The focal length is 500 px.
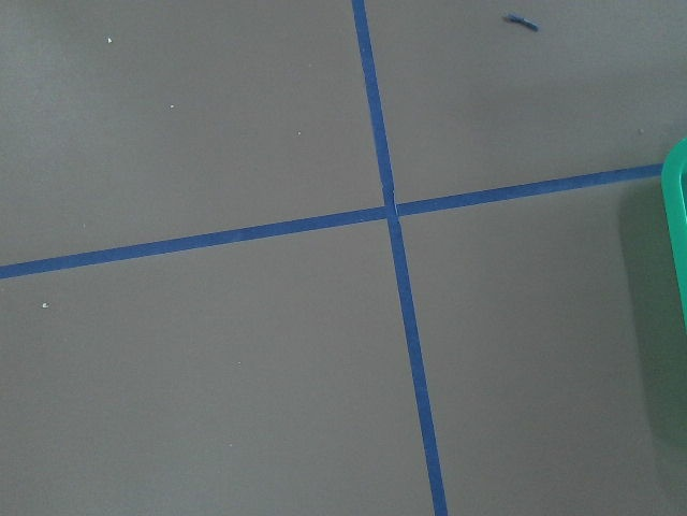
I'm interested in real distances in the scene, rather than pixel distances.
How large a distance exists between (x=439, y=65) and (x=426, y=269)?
0.17m

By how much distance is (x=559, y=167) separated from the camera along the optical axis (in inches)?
15.71

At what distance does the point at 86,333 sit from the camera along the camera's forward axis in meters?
0.40

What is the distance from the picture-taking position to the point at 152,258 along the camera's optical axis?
399 mm

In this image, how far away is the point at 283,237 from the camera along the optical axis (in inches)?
15.69

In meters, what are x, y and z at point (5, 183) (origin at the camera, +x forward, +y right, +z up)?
(0.403, -0.274, 0.062)

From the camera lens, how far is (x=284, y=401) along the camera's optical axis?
0.39 m

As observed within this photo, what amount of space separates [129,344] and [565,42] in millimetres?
426

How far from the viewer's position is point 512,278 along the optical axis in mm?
395

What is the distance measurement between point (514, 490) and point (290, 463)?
176 mm

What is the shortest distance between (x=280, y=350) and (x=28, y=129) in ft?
0.90

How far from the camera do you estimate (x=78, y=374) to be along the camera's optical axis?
1.295 ft

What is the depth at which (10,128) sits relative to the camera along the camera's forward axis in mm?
405

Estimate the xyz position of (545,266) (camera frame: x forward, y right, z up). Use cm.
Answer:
(39.5, 16.0, -0.5)

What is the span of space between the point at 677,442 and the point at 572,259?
6.47 inches

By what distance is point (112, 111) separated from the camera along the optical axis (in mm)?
405

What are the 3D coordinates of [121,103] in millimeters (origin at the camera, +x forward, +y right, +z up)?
(405, -180, 127)

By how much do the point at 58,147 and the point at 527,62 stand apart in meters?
0.39
